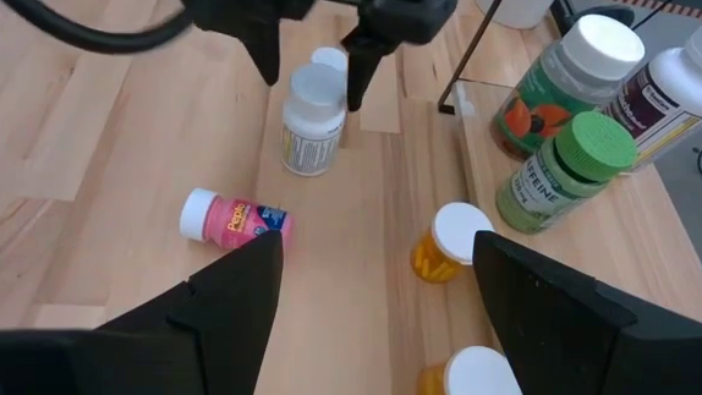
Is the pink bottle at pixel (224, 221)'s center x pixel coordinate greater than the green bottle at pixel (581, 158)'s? no
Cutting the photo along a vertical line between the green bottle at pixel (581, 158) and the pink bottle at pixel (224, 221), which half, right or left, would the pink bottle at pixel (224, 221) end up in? left
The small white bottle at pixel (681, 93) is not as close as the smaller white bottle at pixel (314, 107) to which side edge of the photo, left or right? left
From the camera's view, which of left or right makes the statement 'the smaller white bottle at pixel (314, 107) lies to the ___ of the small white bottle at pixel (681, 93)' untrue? right
